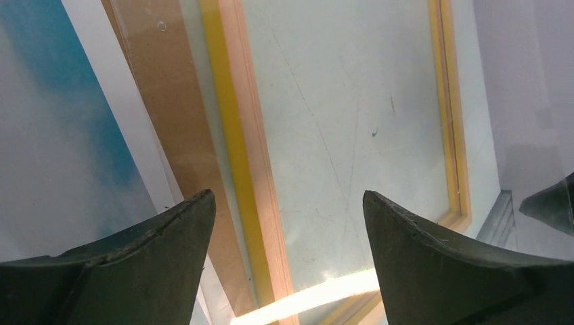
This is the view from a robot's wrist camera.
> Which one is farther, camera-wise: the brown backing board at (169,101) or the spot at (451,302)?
The brown backing board at (169,101) is farther.
